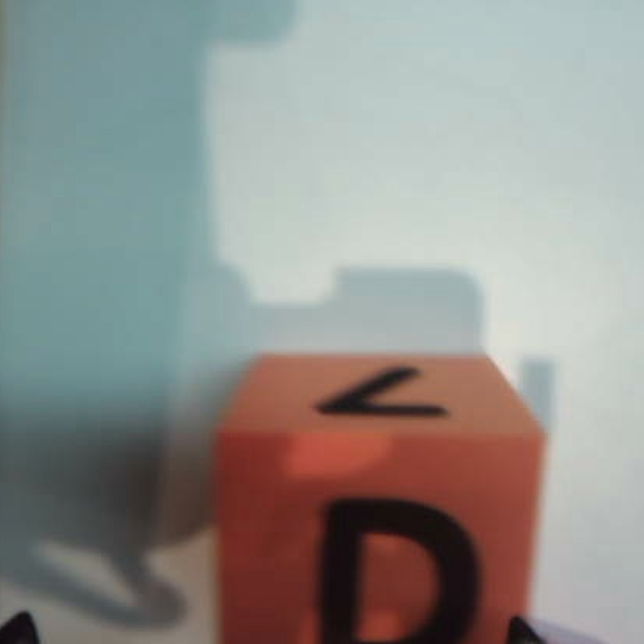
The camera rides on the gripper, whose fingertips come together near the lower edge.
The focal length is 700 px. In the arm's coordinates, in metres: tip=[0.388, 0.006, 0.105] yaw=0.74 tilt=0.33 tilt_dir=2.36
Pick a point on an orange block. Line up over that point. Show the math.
Orange block: pixel (379, 531)
Where the gripper would land: (280, 582)
Offset right in the picture ≈ 0.015 m
Offset up in the picture ≈ 0.009 m
Picture right, in the arm's axes = (cos(yaw), sin(yaw)) = (cos(0.74), sin(0.74)) = (0.738, 0.674)
Picture up, in the arm's axes = (-sin(yaw), cos(yaw)) = (-0.674, 0.738)
Move = offset right × picture right + offset up × picture up = 0.015 × (0.738, 0.674) + 0.009 × (-0.674, 0.738) = (0.005, 0.017) m
Goal = tip + move = (0.388, 0.006) + (0.005, 0.017) = (0.393, 0.023) m
Length of the move = √(0.005² + 0.017²) = 0.018 m
Already lined up (within 0.02 m)? 0.018 < 0.02, so yes
